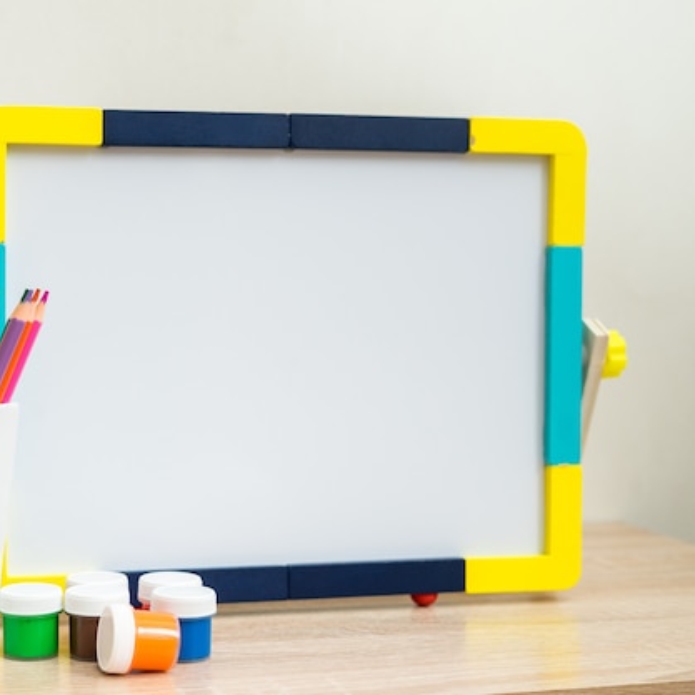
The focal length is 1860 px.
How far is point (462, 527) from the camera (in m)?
0.99
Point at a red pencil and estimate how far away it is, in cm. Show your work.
Pixel: (25, 347)
Opposite edges: (4, 402), (47, 292)
Span in the image = sqrt((47 - 4)^2 + (402 - 292)^2) = 118 px
Actual span: about 5.6 cm
Depth = focal length * actual span / span in the image = 1860 * 5.6 / 118 = 88.3 cm
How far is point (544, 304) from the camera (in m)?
1.00
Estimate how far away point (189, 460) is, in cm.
95.7
